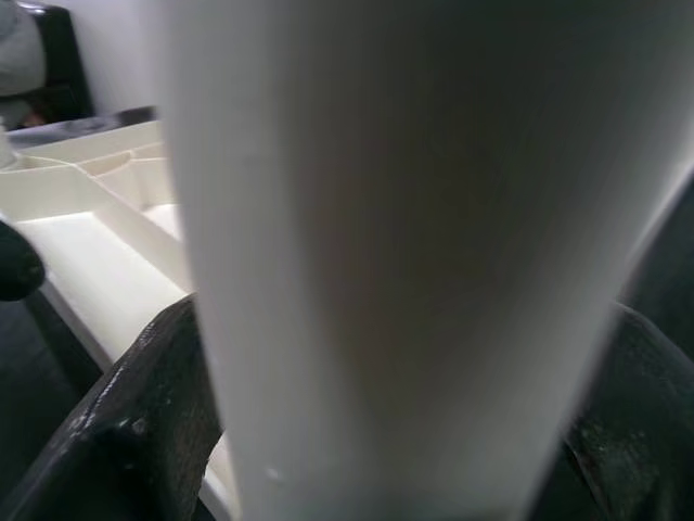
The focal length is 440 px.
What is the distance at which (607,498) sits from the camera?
0.214 feet

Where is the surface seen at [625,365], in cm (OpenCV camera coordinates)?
(4.4, 1.7, 6.9)

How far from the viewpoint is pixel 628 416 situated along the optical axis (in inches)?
2.51

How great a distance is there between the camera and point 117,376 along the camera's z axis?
67mm

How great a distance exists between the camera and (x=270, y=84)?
3.33 inches

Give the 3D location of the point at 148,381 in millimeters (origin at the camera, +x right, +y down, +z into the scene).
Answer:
(-28, 18, 62)

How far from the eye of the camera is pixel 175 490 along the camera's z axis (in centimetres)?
6.3

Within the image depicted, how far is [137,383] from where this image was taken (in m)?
0.062

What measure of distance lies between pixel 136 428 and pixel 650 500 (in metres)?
0.069

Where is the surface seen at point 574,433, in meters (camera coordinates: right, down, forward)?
(0.037, 0.029, 0.071)

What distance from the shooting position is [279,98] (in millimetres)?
84

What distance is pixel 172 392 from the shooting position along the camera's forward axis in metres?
0.063

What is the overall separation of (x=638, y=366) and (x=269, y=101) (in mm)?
79

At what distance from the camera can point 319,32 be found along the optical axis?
82mm
